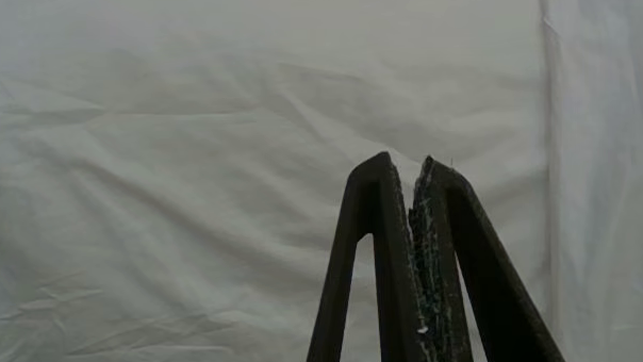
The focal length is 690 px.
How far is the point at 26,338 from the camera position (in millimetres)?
545

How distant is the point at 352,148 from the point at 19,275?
27.1 centimetres

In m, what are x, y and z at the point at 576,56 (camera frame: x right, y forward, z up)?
(0.187, 0.499, 0.091)

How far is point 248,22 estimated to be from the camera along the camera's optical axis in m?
0.53

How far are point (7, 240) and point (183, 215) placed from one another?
132 millimetres

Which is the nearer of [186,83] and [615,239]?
[615,239]

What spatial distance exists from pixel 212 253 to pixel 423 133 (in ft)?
0.61

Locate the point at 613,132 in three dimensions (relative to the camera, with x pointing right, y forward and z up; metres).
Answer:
(0.207, 0.477, 0.034)

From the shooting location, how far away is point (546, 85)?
1.669ft

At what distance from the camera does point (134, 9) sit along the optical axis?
0.54 m

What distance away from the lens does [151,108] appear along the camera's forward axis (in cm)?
52.3

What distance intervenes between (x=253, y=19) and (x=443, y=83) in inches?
6.00

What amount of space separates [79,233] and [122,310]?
0.07 meters

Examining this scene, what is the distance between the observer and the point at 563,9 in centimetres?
51.5

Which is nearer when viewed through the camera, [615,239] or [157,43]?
[615,239]

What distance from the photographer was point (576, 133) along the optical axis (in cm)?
48.7

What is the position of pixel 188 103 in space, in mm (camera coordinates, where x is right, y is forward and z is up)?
(-99, 523, 57)

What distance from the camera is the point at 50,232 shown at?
1.725 ft

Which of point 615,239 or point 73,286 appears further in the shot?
point 73,286

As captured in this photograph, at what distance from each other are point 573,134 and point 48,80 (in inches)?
15.26

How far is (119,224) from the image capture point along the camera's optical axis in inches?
20.74
